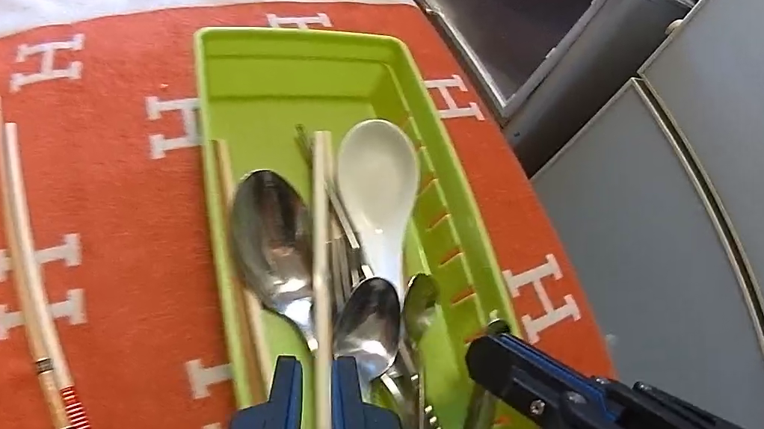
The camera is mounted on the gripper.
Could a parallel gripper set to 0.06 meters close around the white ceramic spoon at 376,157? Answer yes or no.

yes

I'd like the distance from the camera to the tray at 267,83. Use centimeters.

Roughly 25.1 centimeters from the viewpoint.

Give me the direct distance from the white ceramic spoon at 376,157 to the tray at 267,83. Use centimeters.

Straight line: 7.9 centimeters.

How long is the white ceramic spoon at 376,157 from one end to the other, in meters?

My estimate is 0.073 meters.

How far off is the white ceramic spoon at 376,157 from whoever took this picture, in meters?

The depth is 0.229 meters.

